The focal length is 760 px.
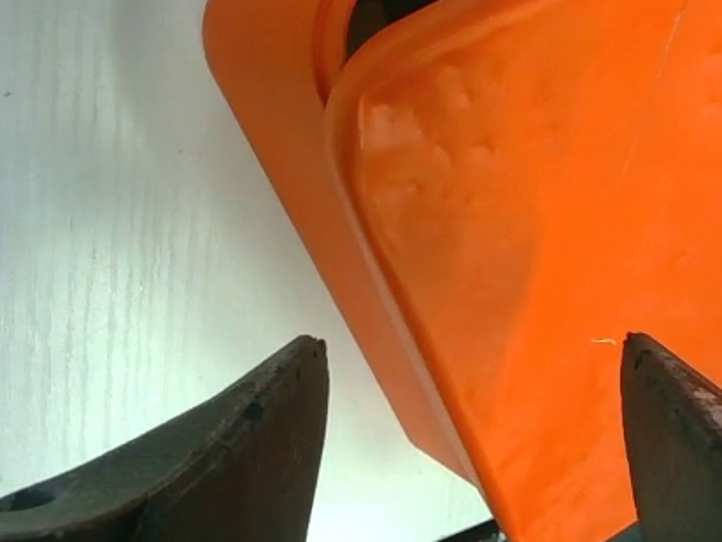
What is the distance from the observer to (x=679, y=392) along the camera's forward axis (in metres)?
0.103

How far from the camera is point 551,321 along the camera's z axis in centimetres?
17.0

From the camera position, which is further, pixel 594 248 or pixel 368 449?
pixel 368 449

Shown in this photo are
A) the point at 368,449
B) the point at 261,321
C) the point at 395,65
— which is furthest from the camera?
the point at 368,449

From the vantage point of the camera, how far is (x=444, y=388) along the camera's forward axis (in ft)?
0.556

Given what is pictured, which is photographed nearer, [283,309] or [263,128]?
[263,128]

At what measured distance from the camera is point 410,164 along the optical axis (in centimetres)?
13.7

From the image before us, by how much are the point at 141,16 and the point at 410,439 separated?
16.0 cm

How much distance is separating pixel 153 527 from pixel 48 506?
1.1cm

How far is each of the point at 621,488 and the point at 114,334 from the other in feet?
0.474

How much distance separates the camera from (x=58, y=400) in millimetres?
198

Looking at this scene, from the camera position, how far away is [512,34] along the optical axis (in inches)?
5.16

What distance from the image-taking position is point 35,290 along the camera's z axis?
188mm

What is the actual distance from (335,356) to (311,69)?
11.3 centimetres

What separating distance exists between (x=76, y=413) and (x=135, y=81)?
0.271 feet

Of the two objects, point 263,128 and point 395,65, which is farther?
point 263,128

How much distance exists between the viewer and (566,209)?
15.6 centimetres

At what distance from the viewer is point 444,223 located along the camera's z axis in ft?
0.480

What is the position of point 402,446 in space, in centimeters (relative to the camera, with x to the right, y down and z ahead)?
(1.5, 6.2, 26.9)

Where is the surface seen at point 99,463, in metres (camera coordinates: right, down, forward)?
(-0.029, 0.022, 0.093)

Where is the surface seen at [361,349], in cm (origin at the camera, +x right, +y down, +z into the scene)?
(0.1, 2.5, 24.6)

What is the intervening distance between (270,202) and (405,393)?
68 mm

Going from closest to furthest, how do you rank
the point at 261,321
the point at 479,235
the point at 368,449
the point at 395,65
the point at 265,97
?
the point at 395,65 < the point at 479,235 < the point at 265,97 < the point at 261,321 < the point at 368,449
